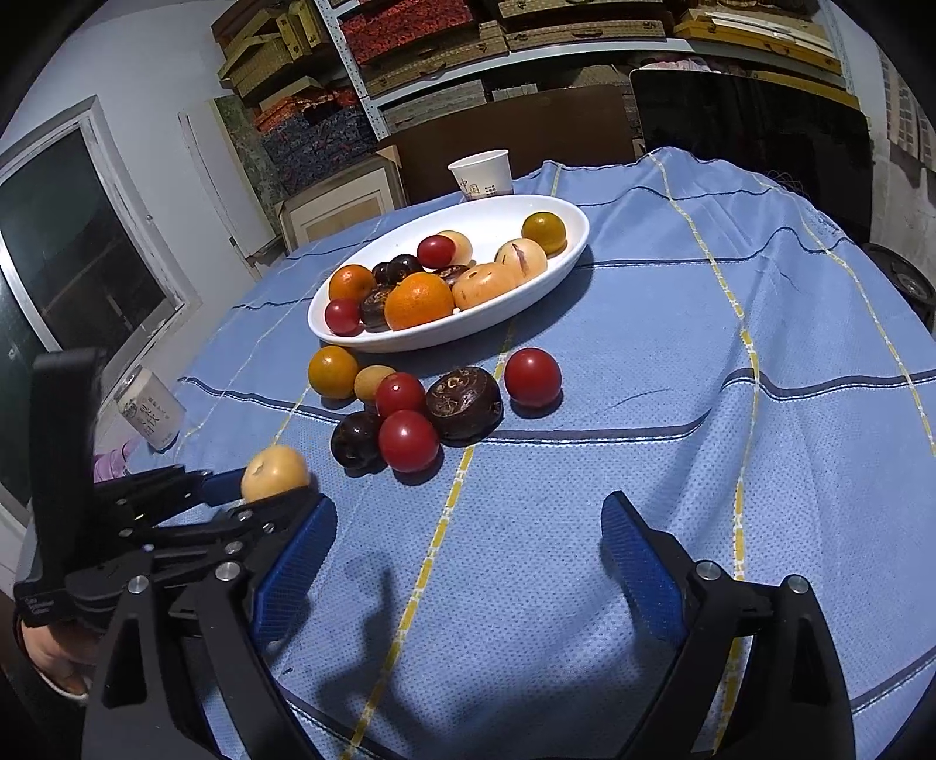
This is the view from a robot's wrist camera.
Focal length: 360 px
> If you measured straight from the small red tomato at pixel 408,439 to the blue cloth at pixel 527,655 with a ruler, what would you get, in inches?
approx. 4.3 inches
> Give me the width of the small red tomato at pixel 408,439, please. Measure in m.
approx. 0.029 metres
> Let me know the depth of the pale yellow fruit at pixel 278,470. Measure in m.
approx. 0.168 metres
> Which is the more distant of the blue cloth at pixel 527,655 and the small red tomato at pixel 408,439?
the small red tomato
